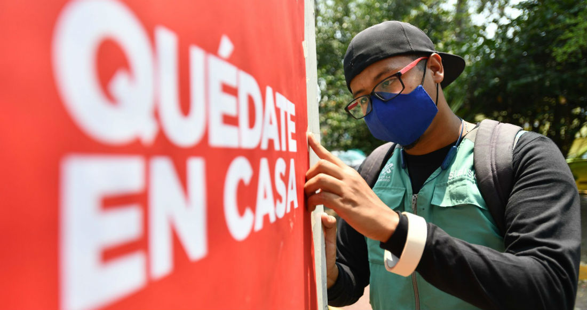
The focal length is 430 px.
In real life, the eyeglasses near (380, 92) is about 19.0 centimetres long.
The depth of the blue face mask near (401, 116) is 84.7 centimetres.
